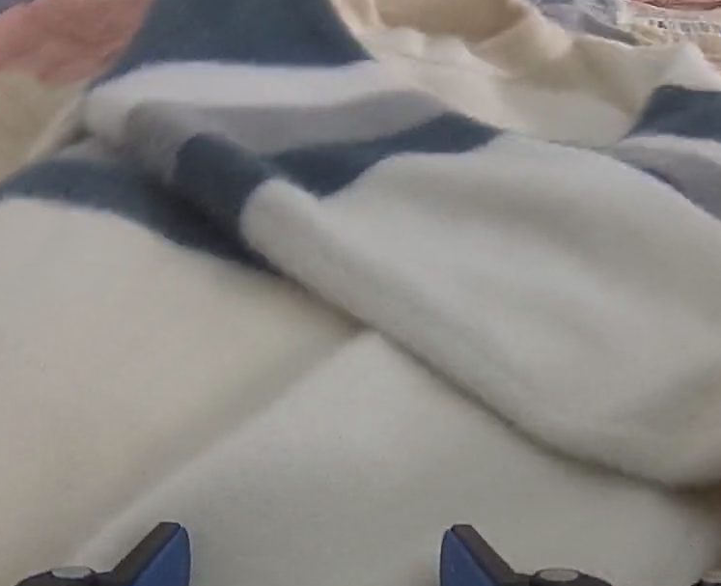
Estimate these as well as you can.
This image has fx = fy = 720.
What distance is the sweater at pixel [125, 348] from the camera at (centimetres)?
21.5 centimetres
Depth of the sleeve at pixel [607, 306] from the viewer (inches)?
10.2 inches
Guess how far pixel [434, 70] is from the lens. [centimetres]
50.8 centimetres
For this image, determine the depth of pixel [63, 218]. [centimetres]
25.1 centimetres
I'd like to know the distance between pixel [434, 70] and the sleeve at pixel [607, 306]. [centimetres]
30.0 centimetres
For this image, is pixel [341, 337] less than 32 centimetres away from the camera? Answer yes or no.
yes
